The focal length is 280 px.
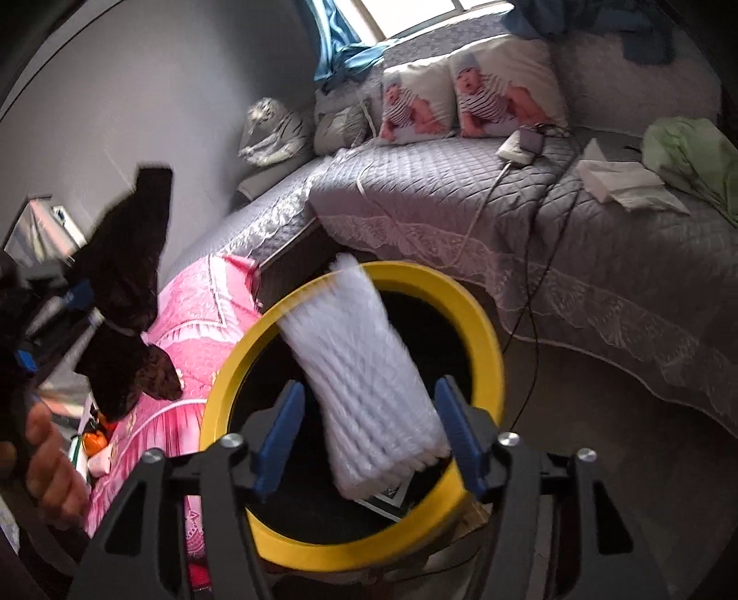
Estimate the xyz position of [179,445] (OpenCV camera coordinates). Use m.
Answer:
(-0.186, 0.129, 0.210)

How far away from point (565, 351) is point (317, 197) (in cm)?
102.1

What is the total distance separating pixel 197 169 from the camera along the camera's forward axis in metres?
1.569

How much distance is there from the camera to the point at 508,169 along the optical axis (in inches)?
19.05

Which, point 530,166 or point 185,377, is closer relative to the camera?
point 185,377

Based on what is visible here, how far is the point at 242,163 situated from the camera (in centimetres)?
174.3

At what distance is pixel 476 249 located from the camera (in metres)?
0.540

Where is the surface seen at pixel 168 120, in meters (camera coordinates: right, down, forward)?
(-1.425, -1.368, 1.266)

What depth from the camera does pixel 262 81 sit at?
4.915ft

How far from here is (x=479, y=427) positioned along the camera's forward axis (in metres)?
0.083

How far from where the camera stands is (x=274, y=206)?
1.183m

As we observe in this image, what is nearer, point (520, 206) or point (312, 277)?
point (520, 206)

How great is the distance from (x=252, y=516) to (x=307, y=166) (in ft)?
5.741

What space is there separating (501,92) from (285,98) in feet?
5.945

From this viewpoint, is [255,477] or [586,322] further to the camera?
[586,322]

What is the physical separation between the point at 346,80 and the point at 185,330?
5.411 feet

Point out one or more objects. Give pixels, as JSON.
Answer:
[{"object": "white foam net sleeve", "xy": [365, 379]}]

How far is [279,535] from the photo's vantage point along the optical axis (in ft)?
0.473
